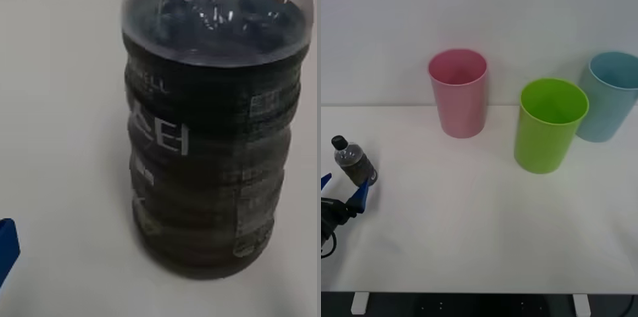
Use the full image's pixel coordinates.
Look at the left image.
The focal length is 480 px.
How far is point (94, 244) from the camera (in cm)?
22.8
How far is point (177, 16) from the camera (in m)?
0.149
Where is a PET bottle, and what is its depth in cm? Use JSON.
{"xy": [217, 54], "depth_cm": 14.8}
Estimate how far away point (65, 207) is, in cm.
24.7
